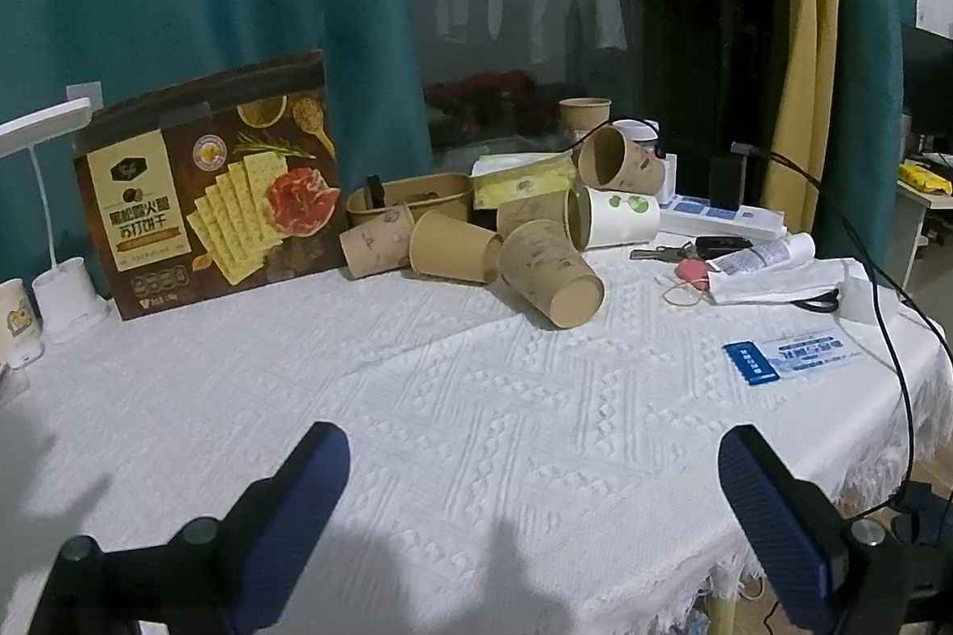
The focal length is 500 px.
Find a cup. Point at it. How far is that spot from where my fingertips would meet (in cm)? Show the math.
Where the fingertips would meet: pixel (534, 425), depth: about 12.9 cm
Cup: pixel (544, 266), depth: about 41.5 cm
Forward = object depth - fingertip depth = 41.5 - 12.9 = 28.6 cm
Right of the fingertips: about 1.0 cm
Down from the fingertips: about -5.4 cm
Distance = sqrt(forward^2 + right^2 + down^2) = sqrt(28.6^2 + 1.0^2 + (-5.4)^2) = 29.1 cm
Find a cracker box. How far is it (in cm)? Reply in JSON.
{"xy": [206, 182], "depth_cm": 46.2}
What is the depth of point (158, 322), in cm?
46.8
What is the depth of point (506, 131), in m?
1.157
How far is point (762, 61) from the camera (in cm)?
94.8
